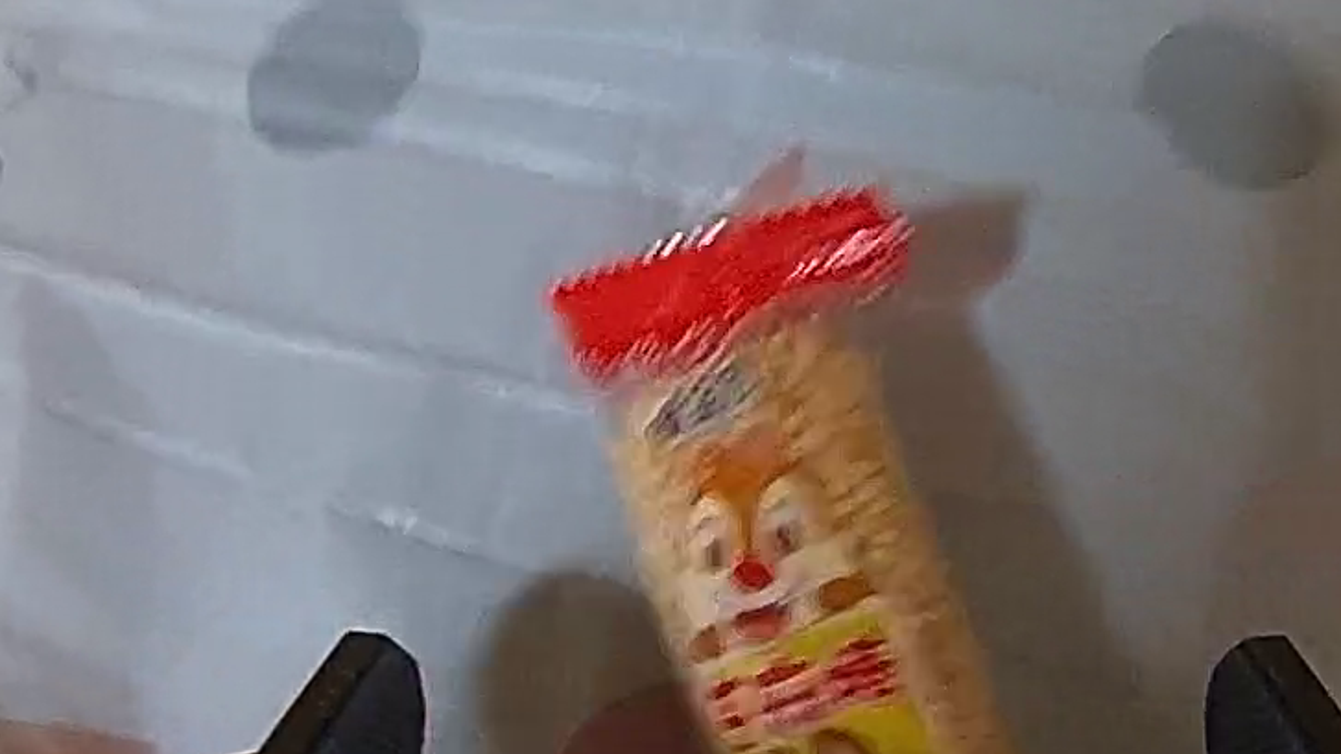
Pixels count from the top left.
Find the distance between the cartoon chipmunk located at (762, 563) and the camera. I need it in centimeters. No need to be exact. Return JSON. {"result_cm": 11}
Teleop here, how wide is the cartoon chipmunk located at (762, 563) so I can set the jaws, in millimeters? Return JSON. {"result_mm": 16}
